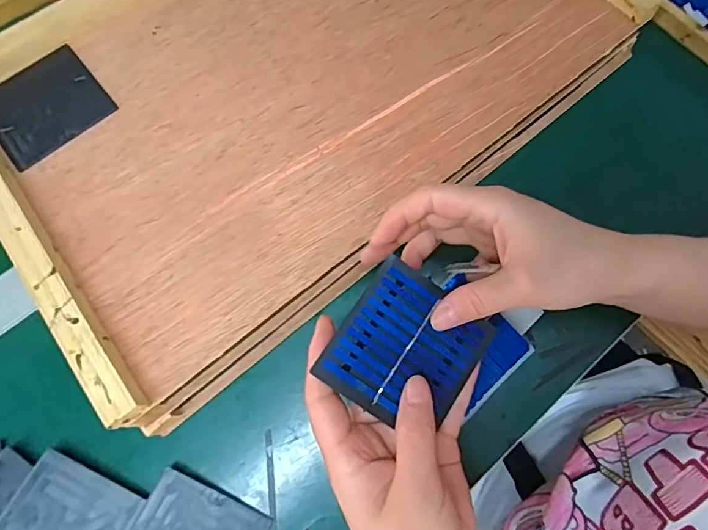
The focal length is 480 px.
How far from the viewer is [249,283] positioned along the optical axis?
32.9cm

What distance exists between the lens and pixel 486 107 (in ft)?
1.11

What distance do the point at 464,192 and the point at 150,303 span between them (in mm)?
217

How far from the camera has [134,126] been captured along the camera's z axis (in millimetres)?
367

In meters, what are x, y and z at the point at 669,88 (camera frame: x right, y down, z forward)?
(0.283, -0.157, 0.379)

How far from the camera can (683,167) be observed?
38.6 cm

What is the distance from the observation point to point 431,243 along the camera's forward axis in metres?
0.31

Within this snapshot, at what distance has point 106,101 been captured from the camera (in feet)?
1.24

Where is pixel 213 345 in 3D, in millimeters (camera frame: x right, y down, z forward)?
(-86, 49, 324)

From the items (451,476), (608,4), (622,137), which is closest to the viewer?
(451,476)

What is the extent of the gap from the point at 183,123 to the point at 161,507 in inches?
10.36

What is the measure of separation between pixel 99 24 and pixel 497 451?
0.45 metres

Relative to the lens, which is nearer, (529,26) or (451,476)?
(451,476)

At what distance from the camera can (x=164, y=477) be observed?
13.88 inches

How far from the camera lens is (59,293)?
325 millimetres

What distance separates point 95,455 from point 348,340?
0.690 ft

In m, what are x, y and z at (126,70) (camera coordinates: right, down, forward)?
(-0.174, -0.154, 0.380)

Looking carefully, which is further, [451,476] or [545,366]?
[545,366]

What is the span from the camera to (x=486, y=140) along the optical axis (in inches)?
13.15

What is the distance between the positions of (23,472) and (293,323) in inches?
7.66

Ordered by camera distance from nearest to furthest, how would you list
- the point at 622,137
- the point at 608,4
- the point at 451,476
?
the point at 451,476
the point at 608,4
the point at 622,137

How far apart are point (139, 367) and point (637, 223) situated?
1.316 feet

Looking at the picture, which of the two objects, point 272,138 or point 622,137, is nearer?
point 272,138
